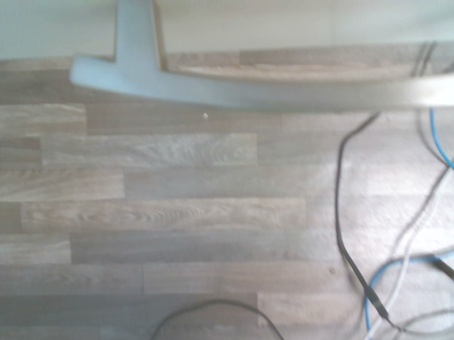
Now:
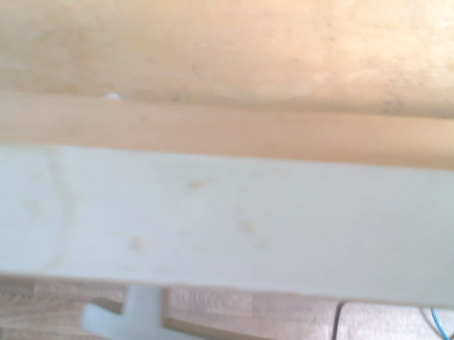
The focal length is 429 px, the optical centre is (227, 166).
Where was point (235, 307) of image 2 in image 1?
[241, 158]
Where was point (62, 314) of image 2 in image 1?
[75, 182]
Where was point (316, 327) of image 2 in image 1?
[321, 167]
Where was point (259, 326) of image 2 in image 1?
[266, 173]
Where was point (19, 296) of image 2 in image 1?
[29, 171]
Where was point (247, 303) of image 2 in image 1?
[253, 153]
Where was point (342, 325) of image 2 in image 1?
[345, 162]
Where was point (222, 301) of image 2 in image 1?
[228, 153]
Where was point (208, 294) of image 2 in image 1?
[214, 148]
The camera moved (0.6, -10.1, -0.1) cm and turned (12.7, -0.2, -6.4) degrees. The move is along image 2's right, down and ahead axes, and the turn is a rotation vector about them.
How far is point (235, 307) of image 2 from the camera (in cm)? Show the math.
In image 1: (241, 158)
Lens distortion: small
Without the rotation = (241, 158) rotated by (-12.7, 0.2, 6.4) degrees = (238, 256)
Parallax in y = 256 - 307 = -51 px
Pixels from centre = 256 - 166 = 90 px
Depth = (focal length × move down - pixels from centre × move ahead) / parallax = (429 × (-10.1) - 90 × (-0.1)) / (-51) = (-4332.9 - (-9)) / (-51) = -4323.9 / (-51) = 84.8 cm
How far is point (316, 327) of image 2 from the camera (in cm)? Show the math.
In image 1: (321, 167)
Lens distortion: small
Without the rotation = (321, 167) rotated by (-12.7, 0.2, 6.4) degrees = (319, 275)
Parallax in y = 275 - 327 = -52 px
Pixels from centre = 275 - 166 = 109 px
Depth = (focal length × move down - pixels from centre × move ahead) / parallax = (429 × (-10.1) - 109 × (-0.1)) / (-52) = (-4332.9 - (-10.9)) / (-52) = -4322 / (-52) = 83.1 cm
